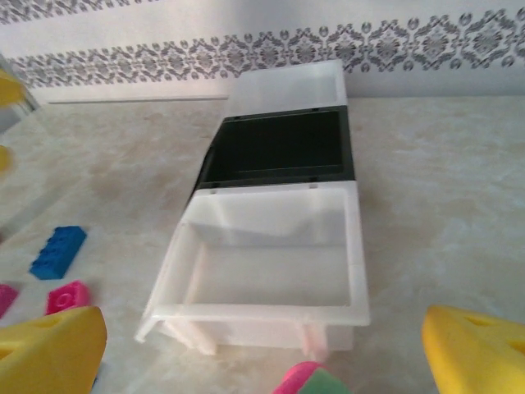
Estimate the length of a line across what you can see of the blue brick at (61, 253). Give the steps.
Real size: about 3.8 cm
Opposite edges: (46, 244), (72, 261)
Size in pixels = sqrt((72 - 46)^2 + (261 - 244)^2) = 31 px
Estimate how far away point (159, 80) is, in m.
0.62
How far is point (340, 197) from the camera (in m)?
0.27
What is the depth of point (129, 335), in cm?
29.6
